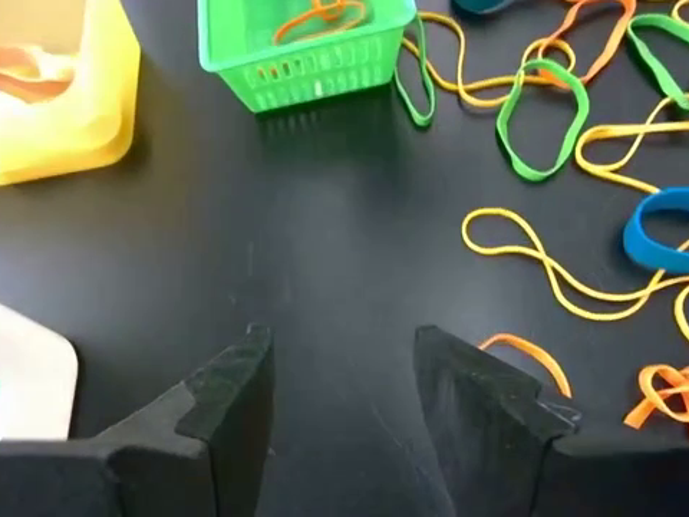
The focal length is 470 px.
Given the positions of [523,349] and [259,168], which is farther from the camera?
[259,168]

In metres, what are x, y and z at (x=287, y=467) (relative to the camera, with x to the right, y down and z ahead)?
(-0.027, 0.098, 0.215)

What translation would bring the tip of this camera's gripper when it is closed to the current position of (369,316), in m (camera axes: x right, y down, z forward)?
(0.012, 0.009, 0.127)

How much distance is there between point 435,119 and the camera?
10.84 inches

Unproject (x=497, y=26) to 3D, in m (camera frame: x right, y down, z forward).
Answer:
(0.094, -0.143, 0.295)

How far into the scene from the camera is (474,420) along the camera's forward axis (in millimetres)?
78

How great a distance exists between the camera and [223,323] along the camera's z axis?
24.4 centimetres

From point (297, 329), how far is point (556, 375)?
4.81 inches

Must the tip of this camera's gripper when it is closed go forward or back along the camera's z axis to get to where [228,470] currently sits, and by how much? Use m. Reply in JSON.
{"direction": "back", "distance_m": 0.045}

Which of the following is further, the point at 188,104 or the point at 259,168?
the point at 188,104

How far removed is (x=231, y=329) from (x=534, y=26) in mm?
254

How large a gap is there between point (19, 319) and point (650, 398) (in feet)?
0.926

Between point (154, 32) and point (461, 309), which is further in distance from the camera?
point (154, 32)

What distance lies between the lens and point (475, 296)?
235 millimetres

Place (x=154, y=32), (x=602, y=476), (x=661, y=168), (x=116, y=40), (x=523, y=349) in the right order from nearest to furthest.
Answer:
(x=602, y=476)
(x=523, y=349)
(x=661, y=168)
(x=116, y=40)
(x=154, y=32)

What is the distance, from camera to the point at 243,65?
0.782ft

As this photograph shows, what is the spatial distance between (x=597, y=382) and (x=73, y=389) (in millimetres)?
259

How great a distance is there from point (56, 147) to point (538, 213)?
10.89 inches

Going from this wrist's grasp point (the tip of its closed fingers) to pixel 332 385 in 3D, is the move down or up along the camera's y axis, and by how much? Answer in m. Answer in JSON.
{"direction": "down", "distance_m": 0.042}

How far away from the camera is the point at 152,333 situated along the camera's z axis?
24.6 cm

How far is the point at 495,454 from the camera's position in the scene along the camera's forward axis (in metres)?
0.072

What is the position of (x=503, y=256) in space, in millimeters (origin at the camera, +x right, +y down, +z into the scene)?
(79, -1, 241)

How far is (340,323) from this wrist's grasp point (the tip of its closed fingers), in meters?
0.128

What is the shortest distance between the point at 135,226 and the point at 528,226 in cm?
22.2

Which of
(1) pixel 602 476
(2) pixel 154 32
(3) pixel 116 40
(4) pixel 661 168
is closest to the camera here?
(1) pixel 602 476

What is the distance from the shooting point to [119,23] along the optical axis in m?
0.289

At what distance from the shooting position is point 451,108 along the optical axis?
0.909 feet
